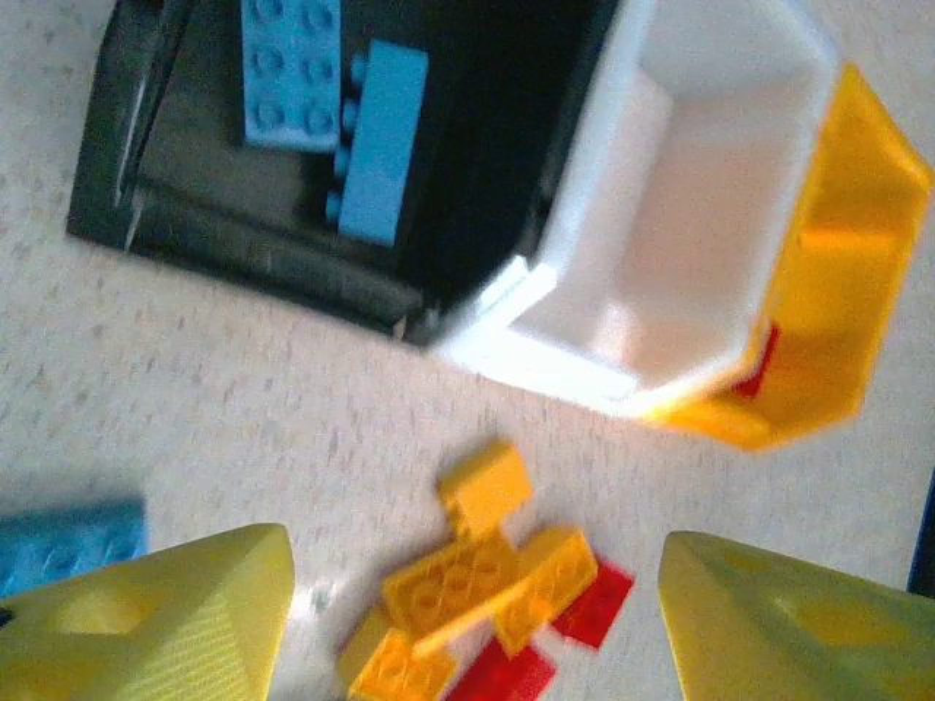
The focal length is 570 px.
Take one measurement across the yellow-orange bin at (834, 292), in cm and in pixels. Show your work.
True span ≈ 18.0 cm
Opposite edges: (734, 445), (906, 139)
Apparent span = √((906 − 734)² + (445 − 139)²) = 351 px
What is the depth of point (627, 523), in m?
0.348
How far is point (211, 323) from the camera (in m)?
0.207
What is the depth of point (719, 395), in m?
0.311
